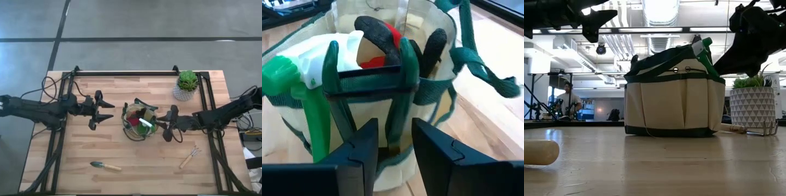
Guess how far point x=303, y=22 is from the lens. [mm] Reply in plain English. 495 mm from the camera.
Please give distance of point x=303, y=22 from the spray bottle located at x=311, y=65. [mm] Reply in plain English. About 505 mm apart.
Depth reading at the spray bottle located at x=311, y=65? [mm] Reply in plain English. Approximately 88 mm.
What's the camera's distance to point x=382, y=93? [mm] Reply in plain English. Estimated at 100 mm.
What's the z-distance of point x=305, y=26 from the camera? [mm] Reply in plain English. Around 164 mm.
